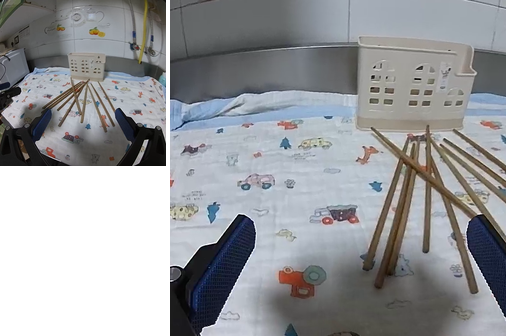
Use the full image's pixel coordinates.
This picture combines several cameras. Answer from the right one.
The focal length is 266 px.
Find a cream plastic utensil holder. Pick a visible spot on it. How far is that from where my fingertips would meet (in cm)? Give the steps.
Where the fingertips would meet: at (360, 211), depth ≈ 13.1 cm
Cream plastic utensil holder: at (412, 84), depth ≈ 39.2 cm
Forward = object depth - fingertip depth = 39.2 - 13.1 = 26.1 cm
Right of the fingertips ≈ 7.8 cm
Down from the fingertips ≈ -12.4 cm
Straight-line distance = sqrt(forward^2 + right^2 + down^2) = sqrt(26.1^2 + 7.8^2 + (-12.4)^2) = 29.9 cm
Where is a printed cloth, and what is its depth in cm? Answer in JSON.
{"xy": [272, 191], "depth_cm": 31.4}
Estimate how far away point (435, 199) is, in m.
0.316
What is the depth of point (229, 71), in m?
0.445
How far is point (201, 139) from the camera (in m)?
0.394
